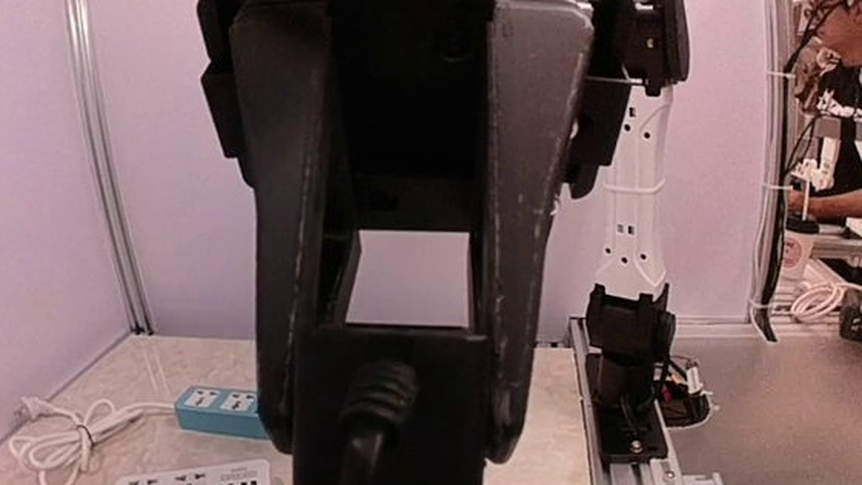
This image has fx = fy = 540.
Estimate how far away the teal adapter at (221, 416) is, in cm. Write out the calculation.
True size ≈ 5.2 cm
Edges: (220, 434), (225, 389)
Size in pixels = sqrt((225 - 220)^2 + (434 - 389)^2) = 45 px
Distance = focal length * true size / size in pixels = 540 * 5.2 / 45 = 62.4 cm
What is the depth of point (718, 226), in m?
0.642
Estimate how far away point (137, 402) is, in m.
0.622
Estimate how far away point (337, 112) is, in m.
0.101
